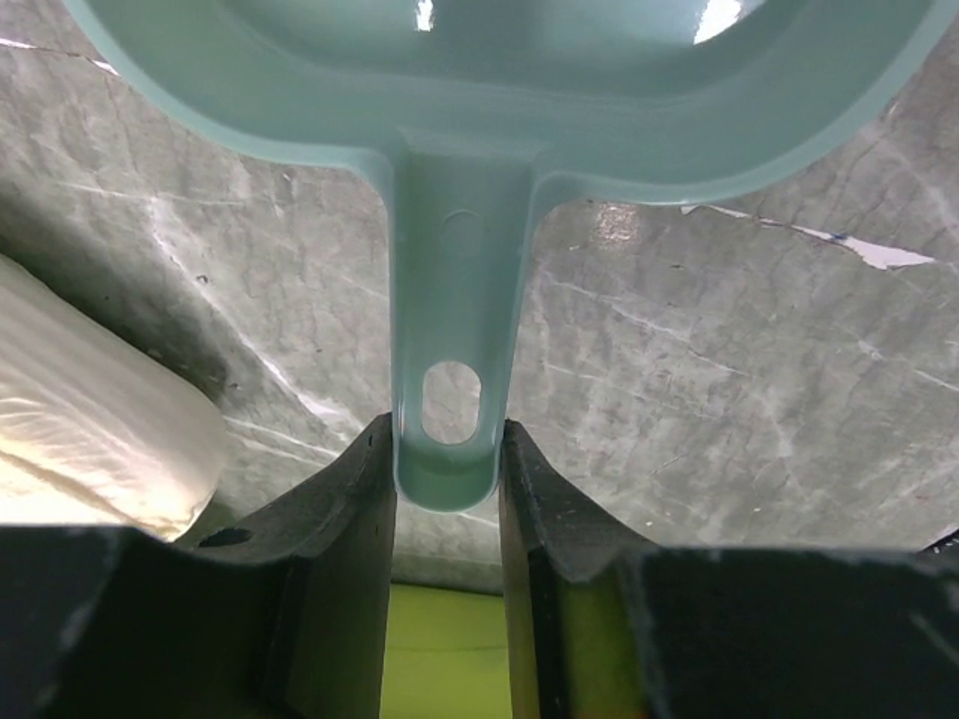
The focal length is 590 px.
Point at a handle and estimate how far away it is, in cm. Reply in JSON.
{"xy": [465, 225], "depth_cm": 10.7}
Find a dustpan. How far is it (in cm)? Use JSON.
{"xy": [484, 113], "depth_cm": 11.2}
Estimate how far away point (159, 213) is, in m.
0.164
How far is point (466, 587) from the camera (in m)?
0.322
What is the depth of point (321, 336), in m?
0.193
